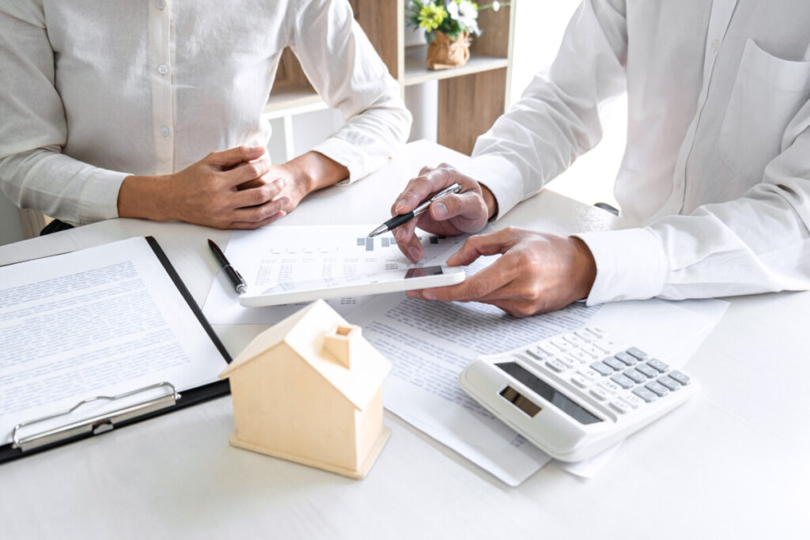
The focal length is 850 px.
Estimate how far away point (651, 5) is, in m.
1.046
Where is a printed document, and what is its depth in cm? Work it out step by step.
Location: (490, 332)
Endpoints: (385, 380), (716, 322)
Size in the image = sqrt((716 - 385)**2 + (380 - 322)**2) = 336 px
Actual size ~ 29.5 cm
Depth = focal length * actual size / size in the image = 850 * 29.5 / 336 = 74.6 cm
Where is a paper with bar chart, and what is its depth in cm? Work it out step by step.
Location: (310, 263)
Endpoints: (210, 288), (463, 236)
Size in the image = sqrt((463 - 210)**2 + (288 - 236)**2) = 258 px
Actual size ~ 26.6 cm
Depth = focal length * actual size / size in the image = 850 * 26.6 / 258 = 87.6 cm
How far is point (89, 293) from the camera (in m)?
0.791
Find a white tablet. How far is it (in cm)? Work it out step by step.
Location: (352, 285)
Endpoints: (239, 299), (463, 273)
Size in the image = sqrt((463 - 239)**2 + (299 - 273)**2) = 226 px
Actual size ~ 19.6 cm
Depth = focal length * actual size / size in the image = 850 * 19.6 / 226 = 73.7 cm
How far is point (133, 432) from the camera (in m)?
0.657
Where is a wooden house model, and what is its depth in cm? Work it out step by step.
Location: (310, 393)
Endpoints: (262, 333), (370, 467)
Size in the image = sqrt((370 - 262)**2 + (467 - 333)**2) = 172 px
Actual size ~ 12.4 cm
Depth = focal length * actual size / size in the image = 850 * 12.4 / 172 = 61.3 cm
